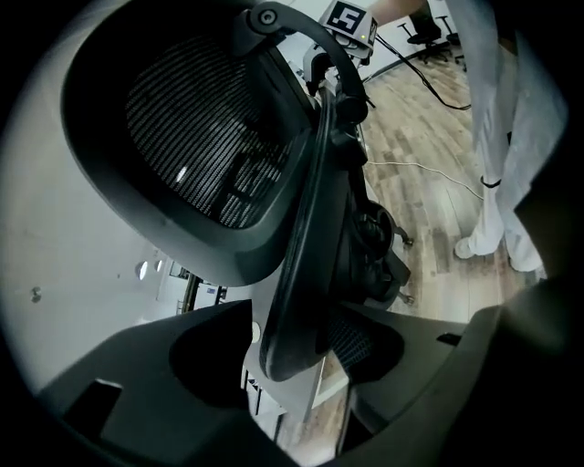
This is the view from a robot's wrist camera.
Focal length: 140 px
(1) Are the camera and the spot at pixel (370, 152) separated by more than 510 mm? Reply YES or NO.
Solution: YES
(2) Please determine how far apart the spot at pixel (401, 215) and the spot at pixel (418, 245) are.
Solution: around 256 mm
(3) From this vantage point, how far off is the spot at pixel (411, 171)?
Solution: around 858 mm
